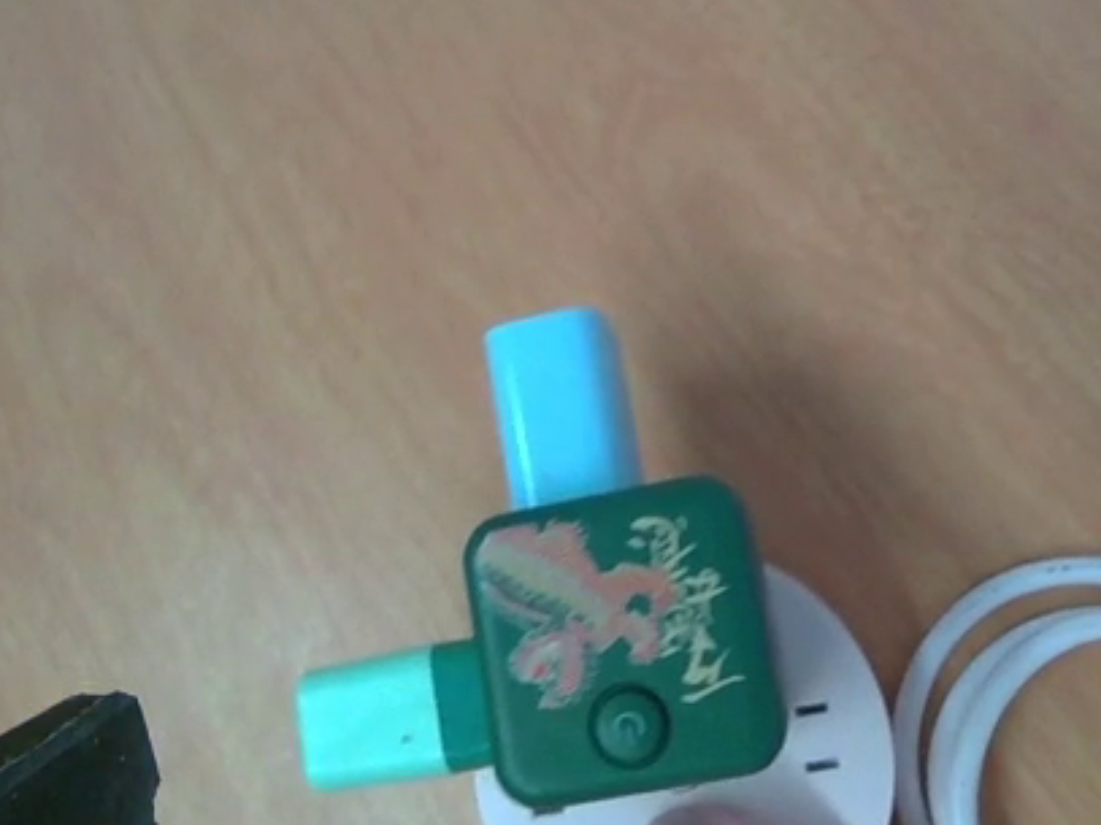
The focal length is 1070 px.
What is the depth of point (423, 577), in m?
0.31
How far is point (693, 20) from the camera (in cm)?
33.5
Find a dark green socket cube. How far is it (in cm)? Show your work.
Location: (620, 618)
Endpoints: (600, 495), (649, 788)
Size in the image = √((649 - 600)² + (788 - 495)²) = 297 px
Actual size ≈ 5.4 cm
Depth = focal length × actual size / size in the image = 1070 × 5.4 / 297 = 19.5 cm
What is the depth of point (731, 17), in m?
0.33
